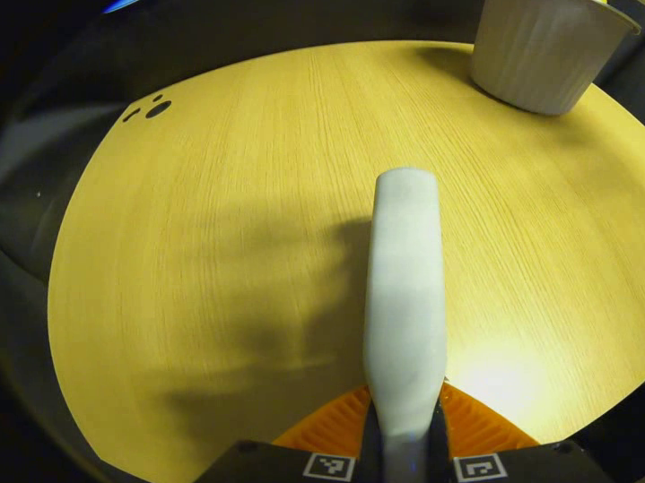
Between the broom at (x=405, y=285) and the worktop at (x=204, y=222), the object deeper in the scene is the worktop.
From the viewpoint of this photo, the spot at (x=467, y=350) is 7 inches away.
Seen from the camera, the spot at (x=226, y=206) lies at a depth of 10 inches.
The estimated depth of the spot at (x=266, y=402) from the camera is 7 inches.
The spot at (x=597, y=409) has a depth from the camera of 4 inches.
